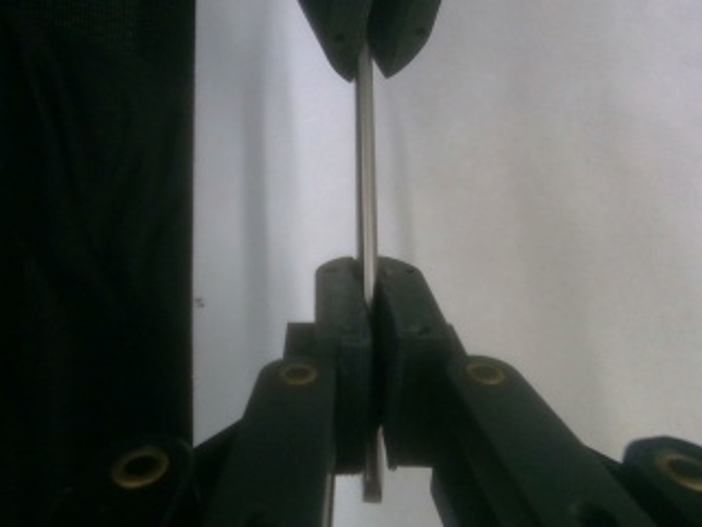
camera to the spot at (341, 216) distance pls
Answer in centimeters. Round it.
Seen from the camera, the spot at (341, 216) lies at a depth of 16 cm.

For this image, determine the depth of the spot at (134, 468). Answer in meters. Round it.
The distance between the lens and the spot at (134, 468) is 0.06 m.

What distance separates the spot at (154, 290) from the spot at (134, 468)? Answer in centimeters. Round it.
The Euclidean distance from the spot at (154, 290) to the spot at (134, 468) measures 12 cm.

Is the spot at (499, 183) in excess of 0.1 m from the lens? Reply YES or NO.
YES

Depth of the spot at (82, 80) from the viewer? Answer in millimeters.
The depth of the spot at (82, 80) is 186 mm.

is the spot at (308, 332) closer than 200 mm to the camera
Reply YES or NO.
YES

